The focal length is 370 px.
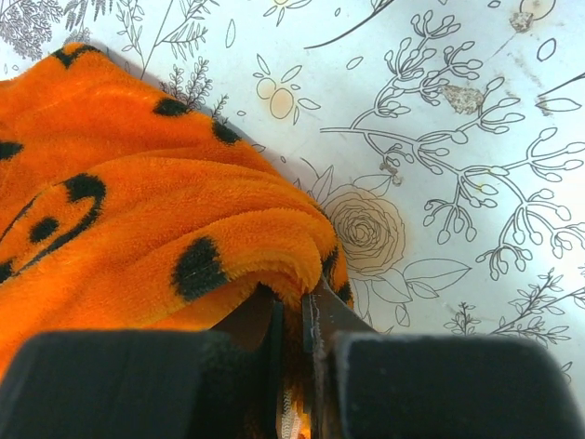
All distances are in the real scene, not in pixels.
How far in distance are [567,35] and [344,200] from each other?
9.0 cm

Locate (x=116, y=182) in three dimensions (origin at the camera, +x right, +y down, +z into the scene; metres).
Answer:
(-0.067, -0.014, 0.138)

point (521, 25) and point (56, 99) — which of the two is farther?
point (56, 99)

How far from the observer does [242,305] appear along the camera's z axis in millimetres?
99

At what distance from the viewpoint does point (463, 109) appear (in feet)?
0.41

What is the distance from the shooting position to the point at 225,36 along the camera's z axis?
16.3 cm

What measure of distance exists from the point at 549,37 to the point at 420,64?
0.124ft

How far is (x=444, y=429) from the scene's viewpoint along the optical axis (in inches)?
1.14

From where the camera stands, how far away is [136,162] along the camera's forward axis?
0.14m

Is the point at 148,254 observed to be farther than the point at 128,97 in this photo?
No

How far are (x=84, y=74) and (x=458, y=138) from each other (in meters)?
0.17

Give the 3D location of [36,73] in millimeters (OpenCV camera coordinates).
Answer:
(-126, -72, 180)

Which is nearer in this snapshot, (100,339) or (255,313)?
(100,339)

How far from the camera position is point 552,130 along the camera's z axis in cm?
11.5

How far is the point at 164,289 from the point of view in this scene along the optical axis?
11.6cm

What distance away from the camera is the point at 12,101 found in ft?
0.59

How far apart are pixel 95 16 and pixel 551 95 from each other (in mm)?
219

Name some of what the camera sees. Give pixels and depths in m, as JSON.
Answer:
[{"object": "orange fabric", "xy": [137, 210], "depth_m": 0.127}]
